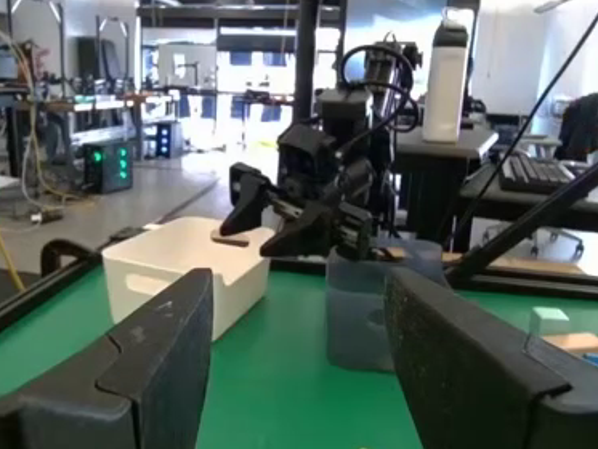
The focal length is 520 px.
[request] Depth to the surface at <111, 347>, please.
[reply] 7.1 centimeters
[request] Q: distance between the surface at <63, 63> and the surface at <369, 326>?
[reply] 467.3 centimeters
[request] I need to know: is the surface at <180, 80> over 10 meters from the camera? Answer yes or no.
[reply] no
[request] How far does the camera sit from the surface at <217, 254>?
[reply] 68.4 centimeters
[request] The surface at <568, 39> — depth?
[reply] 495.1 centimeters
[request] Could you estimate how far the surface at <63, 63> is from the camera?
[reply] 436.5 centimeters
